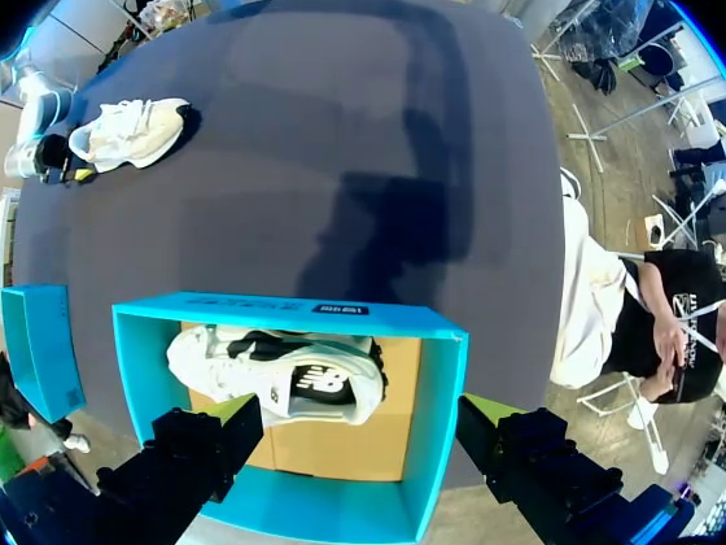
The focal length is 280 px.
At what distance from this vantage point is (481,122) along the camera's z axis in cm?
35.0

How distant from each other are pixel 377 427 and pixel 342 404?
0.104 meters

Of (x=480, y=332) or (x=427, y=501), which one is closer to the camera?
(x=427, y=501)

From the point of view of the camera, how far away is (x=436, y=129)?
350 millimetres

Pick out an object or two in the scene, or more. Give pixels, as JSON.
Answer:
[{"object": "shoe", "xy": [131, 131]}]

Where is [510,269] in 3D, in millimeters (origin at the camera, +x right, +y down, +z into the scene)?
(210, -8, 353)

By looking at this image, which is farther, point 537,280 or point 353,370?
point 537,280

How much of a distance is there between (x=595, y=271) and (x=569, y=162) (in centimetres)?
113.4

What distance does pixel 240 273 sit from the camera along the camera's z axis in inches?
13.79

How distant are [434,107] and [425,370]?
373 millimetres

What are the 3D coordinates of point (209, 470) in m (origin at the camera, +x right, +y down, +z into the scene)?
(-0.046, 0.057, 0.056)

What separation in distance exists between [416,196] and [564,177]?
505 millimetres

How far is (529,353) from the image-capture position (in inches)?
14.00

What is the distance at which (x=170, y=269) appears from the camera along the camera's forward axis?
349mm

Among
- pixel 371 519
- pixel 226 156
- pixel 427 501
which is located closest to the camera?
pixel 427 501

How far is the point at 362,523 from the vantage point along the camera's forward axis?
25.6 cm

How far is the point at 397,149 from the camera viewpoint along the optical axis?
35.0cm

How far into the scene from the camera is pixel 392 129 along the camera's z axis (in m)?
0.349
